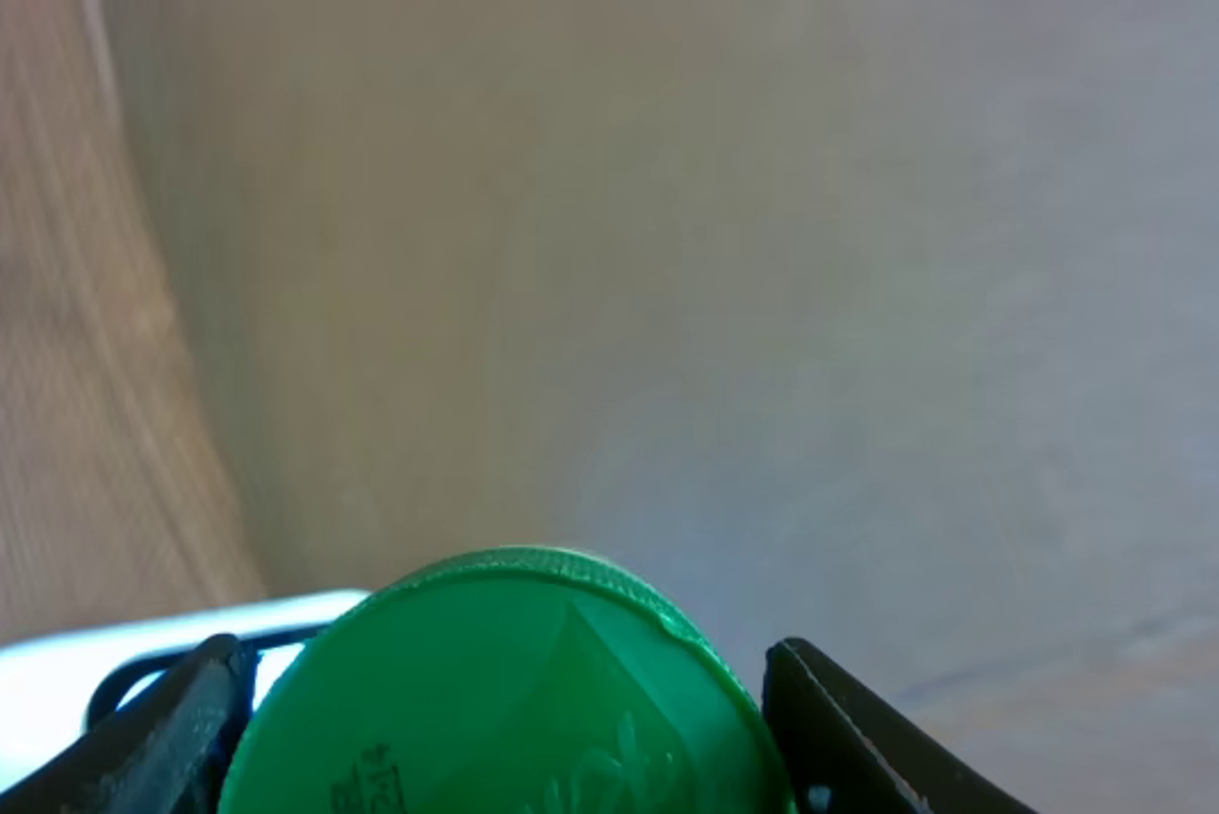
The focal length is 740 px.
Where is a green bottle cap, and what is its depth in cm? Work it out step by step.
Position in the image: (513, 694)
Edges: (276, 684), (739, 684)
Size in pixels = 739 − 276 = 463 px
Physical size ≈ 4.9 cm
Depth = focal length × physical size ÷ size in pixels = 740 × 4.9 ÷ 463 = 7.8 cm
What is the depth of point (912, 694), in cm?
20.1
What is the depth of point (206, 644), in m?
0.09
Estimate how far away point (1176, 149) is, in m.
0.18
